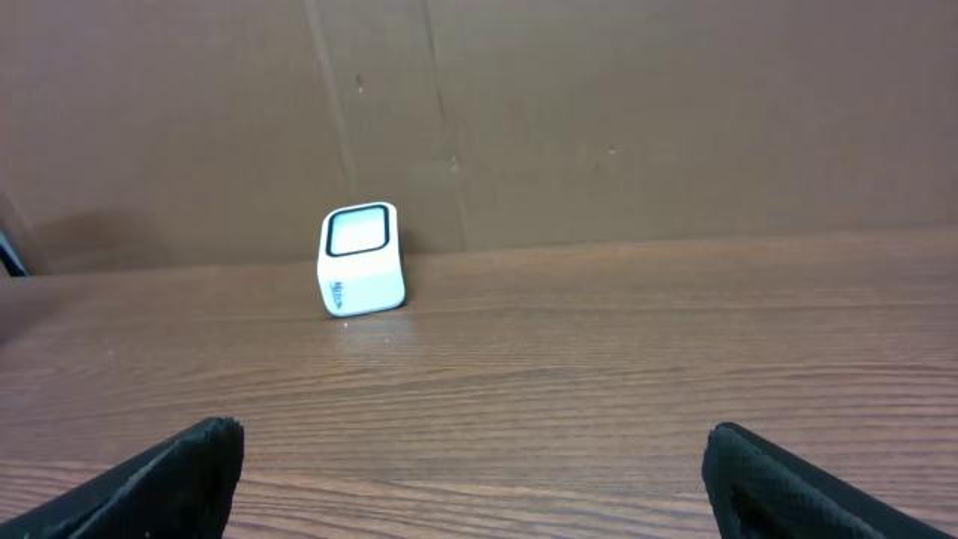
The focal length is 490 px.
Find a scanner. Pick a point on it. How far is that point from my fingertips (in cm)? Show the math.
Where the fingertips would meet: at (473, 446), depth ~ 9.5 cm
Scanner: at (361, 258), depth ~ 51.5 cm
Forward = object depth - fingertip depth = 51.5 - 9.5 = 42.0 cm
Right of the fingertips ~ -12.0 cm
Down from the fingertips ~ -4.5 cm
Distance = sqrt(forward**2 + right**2 + down**2) = sqrt(42.0**2 + (-12.0)**2 + (-4.5)**2) = 43.9 cm
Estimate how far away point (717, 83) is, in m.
0.524
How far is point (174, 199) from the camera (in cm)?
72.3
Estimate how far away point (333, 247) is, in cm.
53.9
